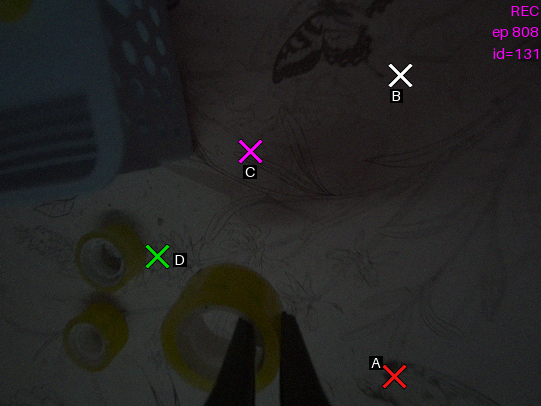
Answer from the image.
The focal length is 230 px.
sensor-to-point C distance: 15.6 cm
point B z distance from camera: 13.5 cm
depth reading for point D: 18.3 cm
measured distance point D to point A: 20.2 cm
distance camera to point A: 17.3 cm
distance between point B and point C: 10.2 cm
